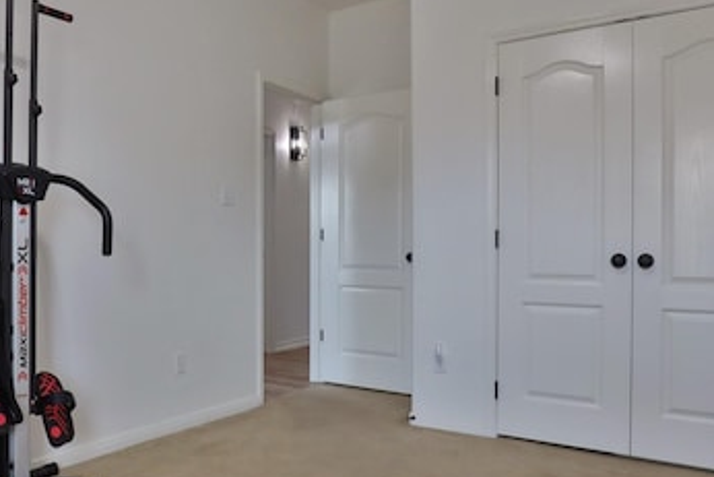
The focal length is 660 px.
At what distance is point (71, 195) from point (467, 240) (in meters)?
2.04

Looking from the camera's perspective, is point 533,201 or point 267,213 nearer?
point 533,201

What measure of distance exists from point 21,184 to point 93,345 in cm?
100

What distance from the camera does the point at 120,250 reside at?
3056 mm

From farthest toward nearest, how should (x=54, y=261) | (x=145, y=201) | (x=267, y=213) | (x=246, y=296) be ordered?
(x=267, y=213) > (x=246, y=296) > (x=145, y=201) > (x=54, y=261)

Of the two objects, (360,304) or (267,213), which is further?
(267,213)

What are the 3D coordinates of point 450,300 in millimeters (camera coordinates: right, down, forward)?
(481, 336, 3686)

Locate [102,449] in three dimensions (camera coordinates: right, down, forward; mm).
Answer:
(-1176, 975, 2881)

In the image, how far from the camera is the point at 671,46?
3258 millimetres

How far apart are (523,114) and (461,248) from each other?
745mm

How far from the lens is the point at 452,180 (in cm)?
369

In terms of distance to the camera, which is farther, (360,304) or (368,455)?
(360,304)

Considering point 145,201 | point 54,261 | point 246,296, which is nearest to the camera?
point 54,261

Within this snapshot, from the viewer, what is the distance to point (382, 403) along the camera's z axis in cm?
421

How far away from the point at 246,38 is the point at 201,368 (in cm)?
200

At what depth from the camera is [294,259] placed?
268 inches

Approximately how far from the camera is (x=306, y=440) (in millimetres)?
3313

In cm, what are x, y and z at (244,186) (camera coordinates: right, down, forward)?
(-69, -31, 394)

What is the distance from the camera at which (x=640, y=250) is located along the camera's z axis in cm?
331

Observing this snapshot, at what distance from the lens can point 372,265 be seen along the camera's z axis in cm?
459

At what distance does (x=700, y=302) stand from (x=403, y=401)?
1781 mm

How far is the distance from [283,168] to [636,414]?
4298mm

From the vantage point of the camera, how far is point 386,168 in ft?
14.9
